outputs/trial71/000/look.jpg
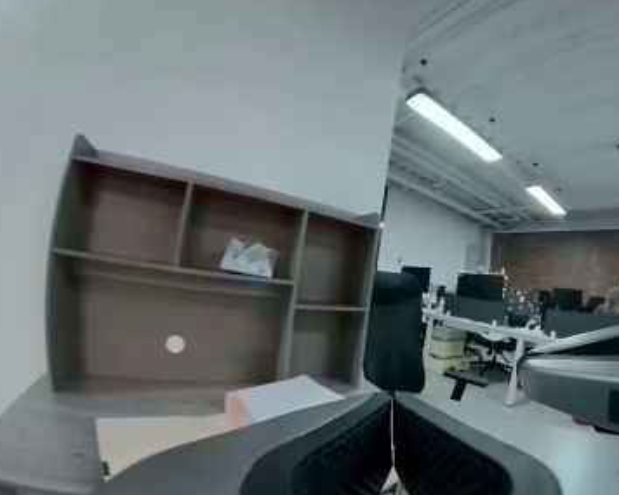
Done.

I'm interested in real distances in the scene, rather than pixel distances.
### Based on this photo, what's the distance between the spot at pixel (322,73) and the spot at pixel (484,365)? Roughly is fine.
12 feet

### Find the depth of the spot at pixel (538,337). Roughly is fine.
5 feet

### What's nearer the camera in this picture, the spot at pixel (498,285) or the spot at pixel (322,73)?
the spot at pixel (322,73)

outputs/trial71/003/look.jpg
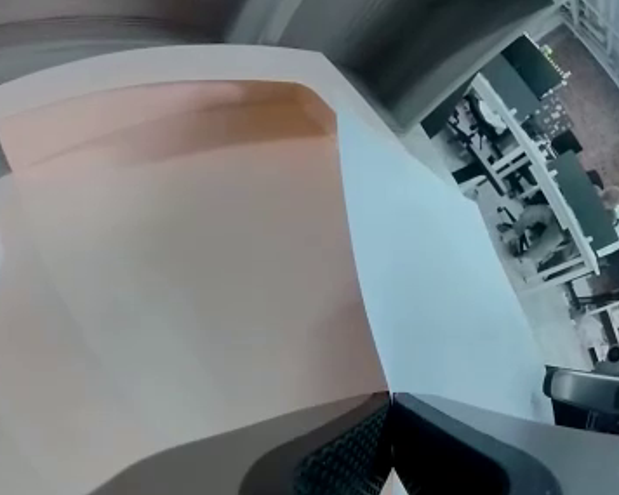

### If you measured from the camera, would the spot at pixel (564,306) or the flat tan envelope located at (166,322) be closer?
the flat tan envelope located at (166,322)

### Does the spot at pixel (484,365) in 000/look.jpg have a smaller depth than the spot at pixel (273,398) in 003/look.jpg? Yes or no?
no

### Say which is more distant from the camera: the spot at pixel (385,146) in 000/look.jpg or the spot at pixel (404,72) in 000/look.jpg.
the spot at pixel (404,72) in 000/look.jpg

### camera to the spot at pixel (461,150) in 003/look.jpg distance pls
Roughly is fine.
9 feet

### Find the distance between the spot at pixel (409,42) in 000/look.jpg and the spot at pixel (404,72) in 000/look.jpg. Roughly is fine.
1 foot

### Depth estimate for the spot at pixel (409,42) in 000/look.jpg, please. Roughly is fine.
5 feet

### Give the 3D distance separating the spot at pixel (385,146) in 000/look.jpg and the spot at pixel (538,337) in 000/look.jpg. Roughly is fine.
7 feet

